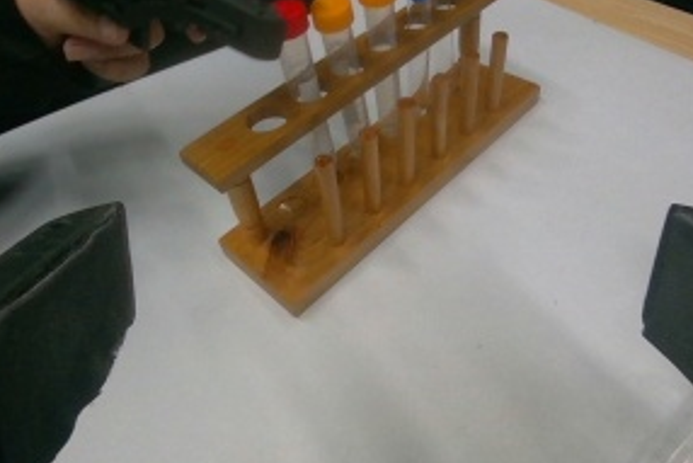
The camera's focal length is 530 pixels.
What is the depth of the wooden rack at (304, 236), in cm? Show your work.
True size ≈ 20.9 cm
Edges: (220, 244), (505, 55)
Size in the image = sqrt((505 - 220)^2 + (244 - 55)^2) = 342 px
Depth = focal length * true size / size in the image = 530 * 20.9 / 342 = 32.4 cm
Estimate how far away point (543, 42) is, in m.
0.441
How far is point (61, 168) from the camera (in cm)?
40.6
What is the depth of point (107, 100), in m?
0.470
